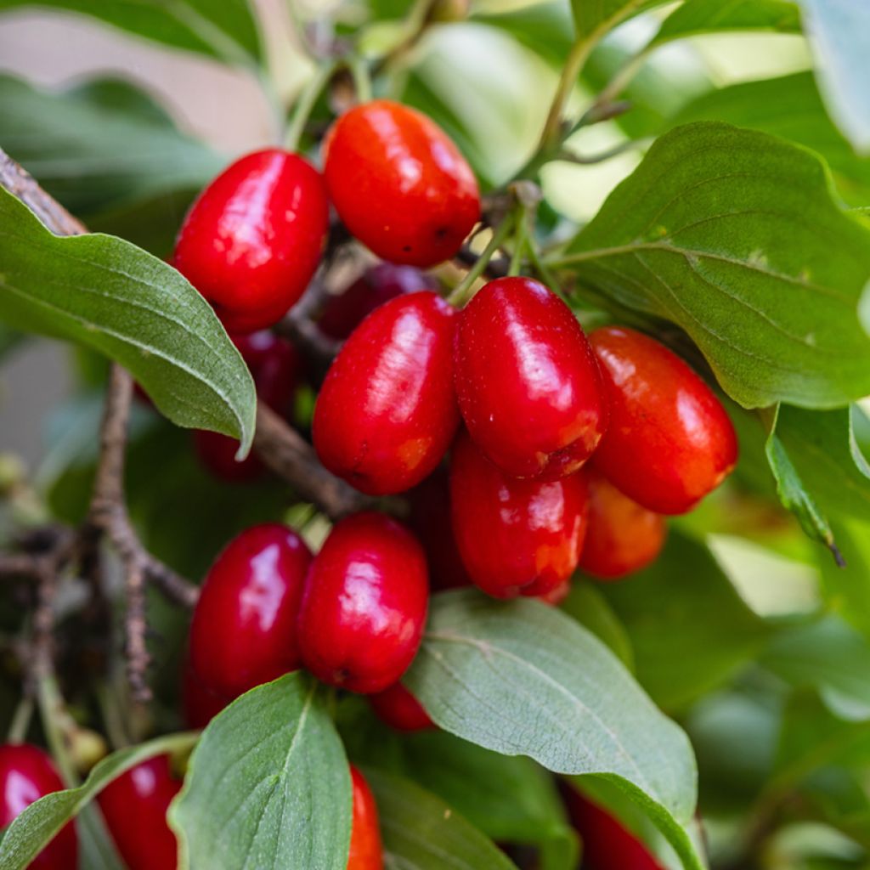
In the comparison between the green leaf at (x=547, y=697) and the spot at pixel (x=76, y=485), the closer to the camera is the green leaf at (x=547, y=697).
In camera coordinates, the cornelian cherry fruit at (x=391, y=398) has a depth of 13.8 centimetres.
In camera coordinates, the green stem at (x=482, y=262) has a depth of 14.9 centimetres.
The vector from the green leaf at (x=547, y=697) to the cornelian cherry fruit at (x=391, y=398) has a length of 3.3 centimetres.
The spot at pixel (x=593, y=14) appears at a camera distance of 15.7 centimetres.
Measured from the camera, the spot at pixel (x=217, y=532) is 20.9 centimetres away.
